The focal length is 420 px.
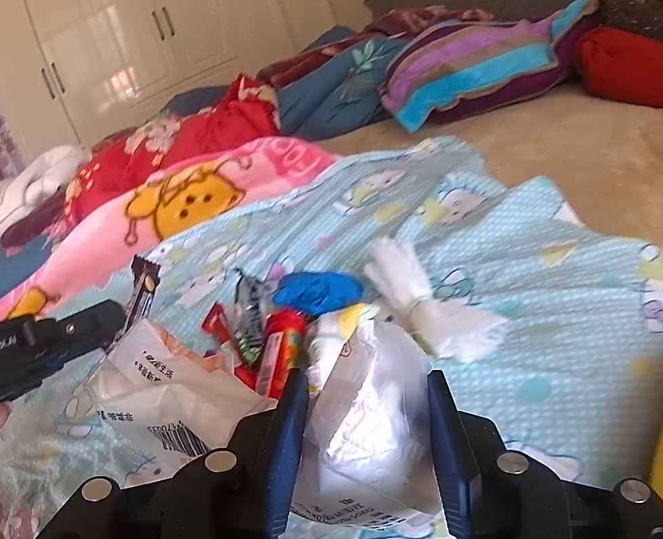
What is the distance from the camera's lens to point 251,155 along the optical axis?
2.106 feet

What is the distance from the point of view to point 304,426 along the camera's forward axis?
10.5 centimetres

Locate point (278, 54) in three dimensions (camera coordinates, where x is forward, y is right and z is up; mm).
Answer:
(2691, -402, 1526)

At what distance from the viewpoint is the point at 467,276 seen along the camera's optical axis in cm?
34.0

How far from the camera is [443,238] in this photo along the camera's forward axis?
0.38m

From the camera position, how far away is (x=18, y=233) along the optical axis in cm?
99.1

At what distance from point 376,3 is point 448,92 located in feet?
5.62

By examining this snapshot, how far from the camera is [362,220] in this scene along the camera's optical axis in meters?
0.46

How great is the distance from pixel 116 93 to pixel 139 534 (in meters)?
2.87

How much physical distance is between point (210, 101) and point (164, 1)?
1.41m

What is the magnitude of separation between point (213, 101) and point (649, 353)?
65.11 inches

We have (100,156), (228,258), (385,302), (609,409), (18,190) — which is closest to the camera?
(609,409)

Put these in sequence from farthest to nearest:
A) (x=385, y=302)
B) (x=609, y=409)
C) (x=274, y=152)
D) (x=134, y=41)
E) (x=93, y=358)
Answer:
(x=134, y=41), (x=274, y=152), (x=93, y=358), (x=385, y=302), (x=609, y=409)

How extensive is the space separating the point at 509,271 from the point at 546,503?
0.934ft

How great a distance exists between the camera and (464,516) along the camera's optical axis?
0.210 ft

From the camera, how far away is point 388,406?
101mm

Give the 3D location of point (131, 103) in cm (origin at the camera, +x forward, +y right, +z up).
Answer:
(236.5, -132.8, 107.9)

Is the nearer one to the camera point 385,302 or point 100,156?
point 385,302

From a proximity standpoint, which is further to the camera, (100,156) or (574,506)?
(100,156)

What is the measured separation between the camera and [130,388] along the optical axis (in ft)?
0.52

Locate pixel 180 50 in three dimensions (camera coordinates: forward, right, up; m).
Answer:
(2.375, -1.027, 1.443)

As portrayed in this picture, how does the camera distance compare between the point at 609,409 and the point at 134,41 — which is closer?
the point at 609,409

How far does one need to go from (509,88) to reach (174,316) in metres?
0.69
